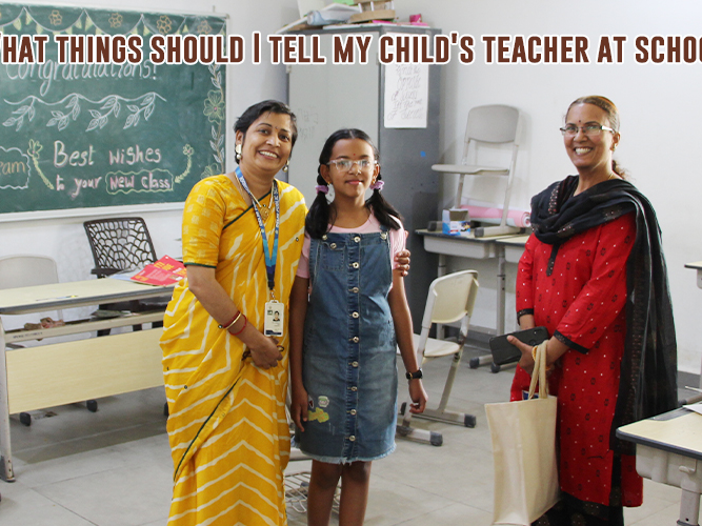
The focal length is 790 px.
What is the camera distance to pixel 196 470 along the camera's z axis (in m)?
2.23

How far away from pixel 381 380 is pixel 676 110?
3.36 m

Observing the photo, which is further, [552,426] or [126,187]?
[126,187]

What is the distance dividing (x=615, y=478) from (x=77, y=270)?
396 cm

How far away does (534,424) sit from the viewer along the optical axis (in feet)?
6.81

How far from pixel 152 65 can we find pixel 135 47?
170mm

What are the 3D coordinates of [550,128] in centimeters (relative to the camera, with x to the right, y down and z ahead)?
(136, -91, 537)

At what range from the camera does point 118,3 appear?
5310 mm

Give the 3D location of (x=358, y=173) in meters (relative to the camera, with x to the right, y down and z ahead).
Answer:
(0.02, -0.25, 2.17)

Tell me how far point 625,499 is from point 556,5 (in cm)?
393

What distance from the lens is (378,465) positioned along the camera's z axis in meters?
3.55

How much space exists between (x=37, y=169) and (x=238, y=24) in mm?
1949

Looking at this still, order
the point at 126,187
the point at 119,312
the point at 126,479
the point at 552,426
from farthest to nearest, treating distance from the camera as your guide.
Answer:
the point at 126,187
the point at 119,312
the point at 126,479
the point at 552,426

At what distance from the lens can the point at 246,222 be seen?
2179 millimetres

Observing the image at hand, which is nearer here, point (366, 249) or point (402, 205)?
point (366, 249)

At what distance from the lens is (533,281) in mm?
2440

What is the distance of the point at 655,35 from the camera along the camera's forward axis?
483cm

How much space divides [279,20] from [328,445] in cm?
476

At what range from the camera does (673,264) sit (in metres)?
4.79

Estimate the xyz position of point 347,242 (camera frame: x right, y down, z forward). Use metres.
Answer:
(-0.01, -0.06, 2.20)

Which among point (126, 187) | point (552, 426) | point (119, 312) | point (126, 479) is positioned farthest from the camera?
point (126, 187)

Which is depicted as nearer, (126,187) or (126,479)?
(126,479)

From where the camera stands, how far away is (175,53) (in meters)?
5.65
